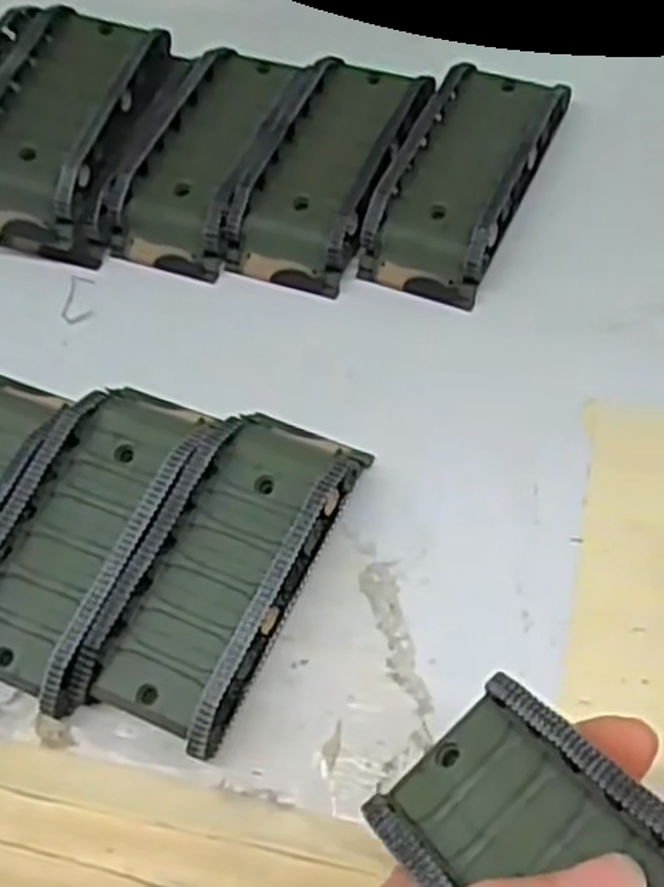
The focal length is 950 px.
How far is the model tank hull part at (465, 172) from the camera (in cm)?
33.6
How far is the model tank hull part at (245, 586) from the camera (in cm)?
27.4
